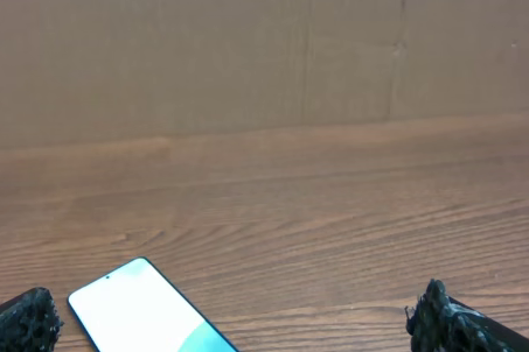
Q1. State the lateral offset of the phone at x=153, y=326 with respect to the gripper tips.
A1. Looks like 0.066 metres left.

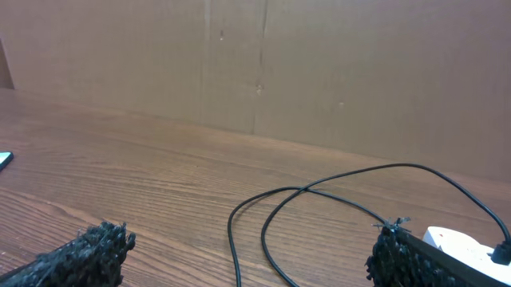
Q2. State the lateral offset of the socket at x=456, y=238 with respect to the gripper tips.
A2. Looks like 0.264 metres right.

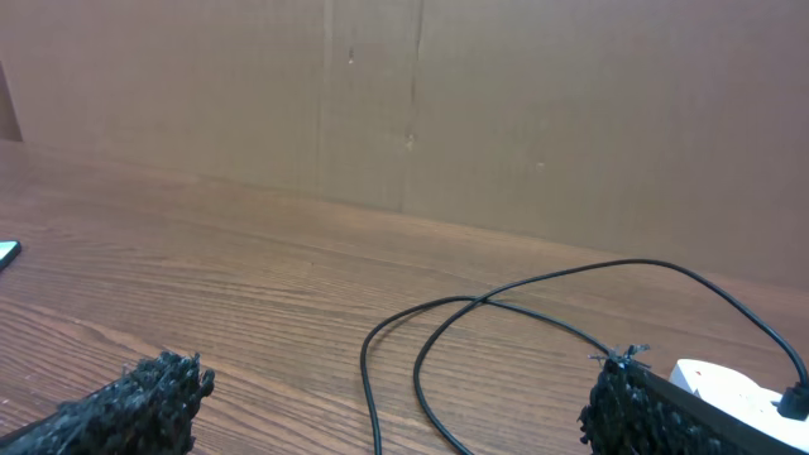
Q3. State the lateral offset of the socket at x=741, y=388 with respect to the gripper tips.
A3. Looks like 0.274 metres right.

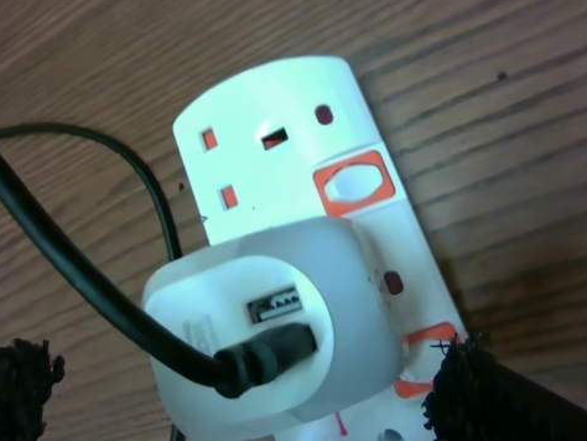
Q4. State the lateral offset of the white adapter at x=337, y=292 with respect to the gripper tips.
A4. Looks like 0.020 metres right.

